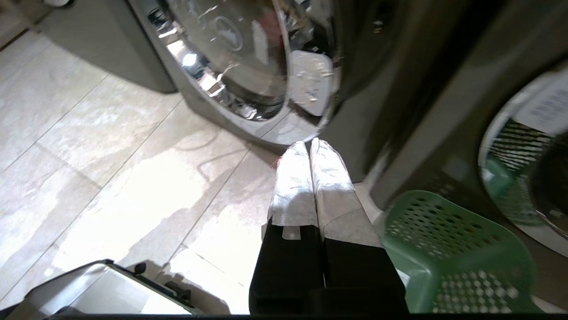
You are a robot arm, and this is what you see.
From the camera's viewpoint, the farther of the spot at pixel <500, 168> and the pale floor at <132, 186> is the pale floor at <132, 186>.
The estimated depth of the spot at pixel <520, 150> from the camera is 16.3 in.
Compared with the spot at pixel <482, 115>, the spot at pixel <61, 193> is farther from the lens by 20.7 in.
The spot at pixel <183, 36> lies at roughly 25.1 in from the camera.
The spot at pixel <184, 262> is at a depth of 32.6 in.
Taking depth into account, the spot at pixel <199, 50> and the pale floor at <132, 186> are 21.1 in apart.
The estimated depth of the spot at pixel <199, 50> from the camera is 25.9 in.
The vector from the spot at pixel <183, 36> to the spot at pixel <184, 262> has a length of 24.1 in.
